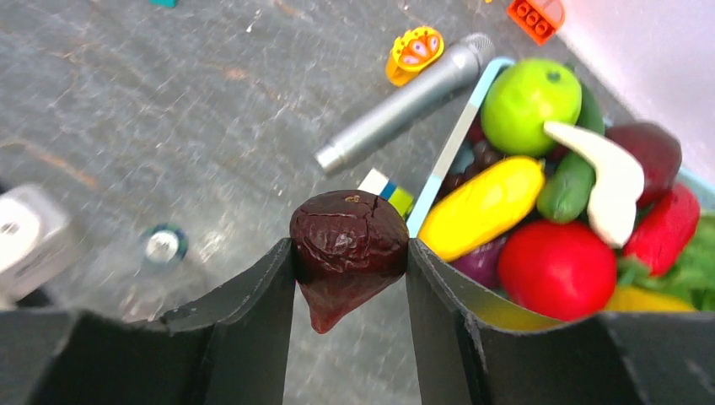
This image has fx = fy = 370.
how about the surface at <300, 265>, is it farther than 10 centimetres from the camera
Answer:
Yes
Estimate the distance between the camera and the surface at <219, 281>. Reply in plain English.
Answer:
32.2 centimetres or so.
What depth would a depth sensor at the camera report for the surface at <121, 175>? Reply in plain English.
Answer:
The depth is 32.8 centimetres.
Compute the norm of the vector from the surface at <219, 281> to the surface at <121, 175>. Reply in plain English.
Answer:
Best guess: 13.1 centimetres.
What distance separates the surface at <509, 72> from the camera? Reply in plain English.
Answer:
It's roughly 30.8 centimetres from the lens.
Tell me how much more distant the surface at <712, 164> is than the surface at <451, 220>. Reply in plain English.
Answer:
It's 17.0 centimetres deeper.
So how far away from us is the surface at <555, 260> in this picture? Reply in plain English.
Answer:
It's 25.1 centimetres away.
